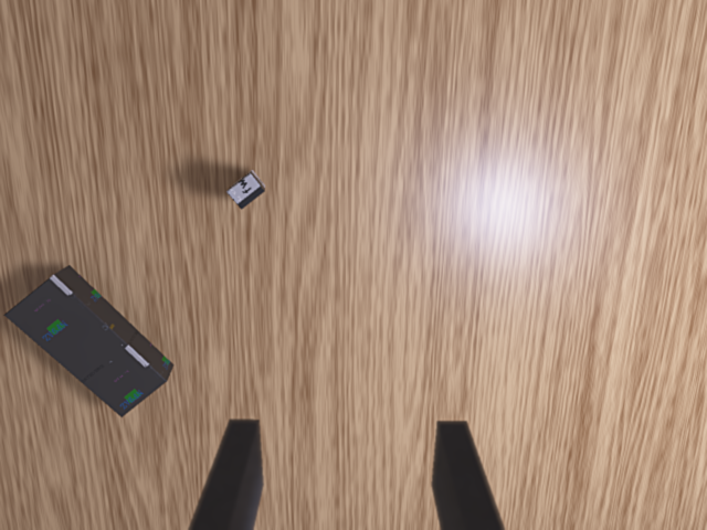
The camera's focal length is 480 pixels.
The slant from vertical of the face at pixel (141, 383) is 90°.
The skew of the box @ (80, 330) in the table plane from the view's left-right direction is 52°.
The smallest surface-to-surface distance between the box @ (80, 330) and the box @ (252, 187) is 5.7 inches.
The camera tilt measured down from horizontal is 73°.
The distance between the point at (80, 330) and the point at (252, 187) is 7.2 inches.
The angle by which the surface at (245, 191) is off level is 0°.
